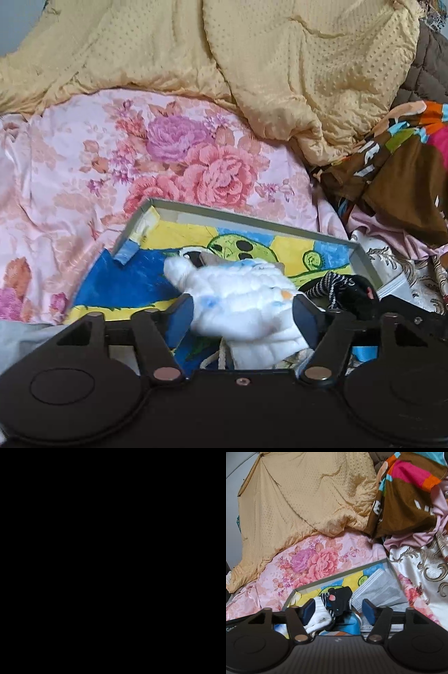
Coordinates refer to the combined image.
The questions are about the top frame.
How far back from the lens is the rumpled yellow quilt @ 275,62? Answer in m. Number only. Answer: 0.62
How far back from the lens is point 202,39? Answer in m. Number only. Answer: 0.56
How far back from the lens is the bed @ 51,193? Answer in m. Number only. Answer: 0.30
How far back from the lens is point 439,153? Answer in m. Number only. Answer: 0.35
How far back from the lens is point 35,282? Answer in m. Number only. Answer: 0.20
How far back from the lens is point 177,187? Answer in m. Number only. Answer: 0.43
